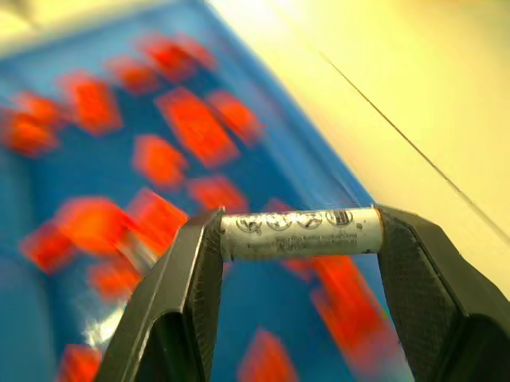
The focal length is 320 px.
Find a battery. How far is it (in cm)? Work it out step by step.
Pixel: (296, 234)
Opposite edges: (221, 239), (382, 230)
Size in pixels = sqrt((382 - 221)^2 + (239 - 230)^2) = 161 px
Physical size ≈ 4.6 cm
Depth = focal length * physical size / size in pixels = 320 * 4.6 / 161 = 9.1 cm
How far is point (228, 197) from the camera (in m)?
0.22
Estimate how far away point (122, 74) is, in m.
0.27
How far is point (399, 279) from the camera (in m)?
0.08
